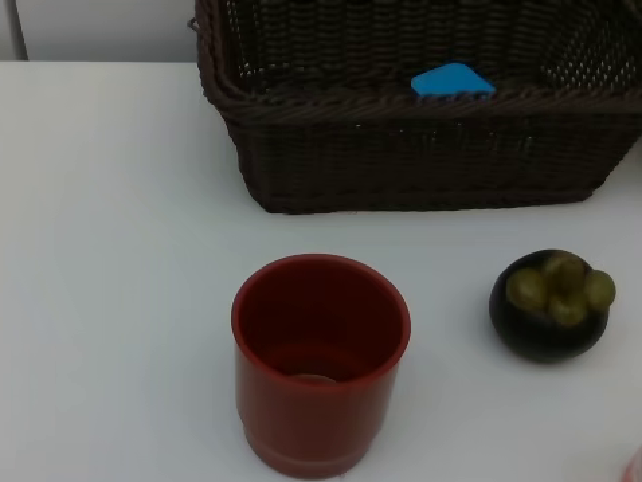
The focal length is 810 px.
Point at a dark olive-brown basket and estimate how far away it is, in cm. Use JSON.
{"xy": [423, 161], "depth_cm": 51.9}
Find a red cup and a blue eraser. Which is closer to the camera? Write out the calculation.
Red cup: at (320, 363), depth ≈ 46.1 cm
Blue eraser: at (451, 81), depth ≈ 60.4 cm
Comparison: 46.1 < 60.4
Closer: red cup
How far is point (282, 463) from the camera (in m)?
0.422
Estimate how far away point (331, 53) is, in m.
0.641
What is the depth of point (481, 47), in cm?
64.4
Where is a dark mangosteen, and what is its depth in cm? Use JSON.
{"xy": [551, 306], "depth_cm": 45.2}
